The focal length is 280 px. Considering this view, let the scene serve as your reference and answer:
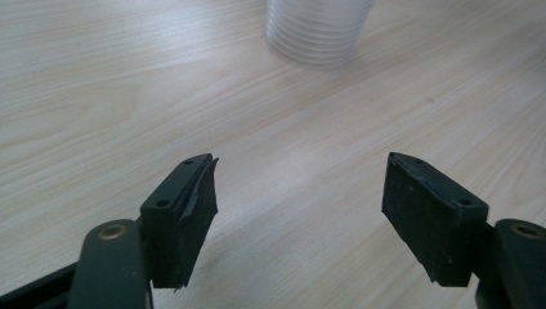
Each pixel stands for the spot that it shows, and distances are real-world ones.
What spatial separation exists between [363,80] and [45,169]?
7.90 inches

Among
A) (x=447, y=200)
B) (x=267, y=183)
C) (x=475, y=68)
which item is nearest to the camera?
(x=447, y=200)

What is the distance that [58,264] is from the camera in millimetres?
115

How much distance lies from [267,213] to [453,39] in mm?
246

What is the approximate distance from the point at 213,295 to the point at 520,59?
318 mm

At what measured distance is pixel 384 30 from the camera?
0.246 m

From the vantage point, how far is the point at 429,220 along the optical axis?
0.076m

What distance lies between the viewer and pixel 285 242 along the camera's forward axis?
13.3 centimetres

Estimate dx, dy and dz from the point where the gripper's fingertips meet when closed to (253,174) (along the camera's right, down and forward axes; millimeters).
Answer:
(-20, 3, 37)

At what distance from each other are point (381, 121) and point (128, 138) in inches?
6.09

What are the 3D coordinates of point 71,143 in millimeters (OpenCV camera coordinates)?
(-105, -6, 145)

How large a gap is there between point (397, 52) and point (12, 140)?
0.264 m

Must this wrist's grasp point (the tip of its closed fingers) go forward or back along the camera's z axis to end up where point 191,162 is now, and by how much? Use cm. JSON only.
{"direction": "back", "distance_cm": 2.4}

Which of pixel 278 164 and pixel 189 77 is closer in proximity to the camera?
pixel 278 164

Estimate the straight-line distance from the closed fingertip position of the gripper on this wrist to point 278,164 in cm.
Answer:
4.3

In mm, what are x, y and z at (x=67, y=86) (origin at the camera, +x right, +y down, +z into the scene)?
(-122, -40, 164)

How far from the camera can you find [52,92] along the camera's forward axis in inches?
6.33

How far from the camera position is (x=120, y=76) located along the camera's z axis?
174 mm

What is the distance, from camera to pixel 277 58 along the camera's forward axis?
20.4cm

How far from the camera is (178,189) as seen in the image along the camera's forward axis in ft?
0.243

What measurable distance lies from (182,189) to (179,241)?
0.013 meters

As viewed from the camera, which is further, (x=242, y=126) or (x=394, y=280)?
(x=242, y=126)

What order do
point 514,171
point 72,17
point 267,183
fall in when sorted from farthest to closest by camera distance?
point 72,17 → point 514,171 → point 267,183

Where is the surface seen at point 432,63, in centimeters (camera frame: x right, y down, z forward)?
(13.1, -7.5, 22.8)

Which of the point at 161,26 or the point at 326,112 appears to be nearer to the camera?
the point at 326,112

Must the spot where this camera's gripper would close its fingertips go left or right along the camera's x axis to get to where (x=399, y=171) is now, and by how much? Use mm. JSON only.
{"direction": "right", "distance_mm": 32}

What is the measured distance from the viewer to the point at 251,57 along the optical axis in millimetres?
201
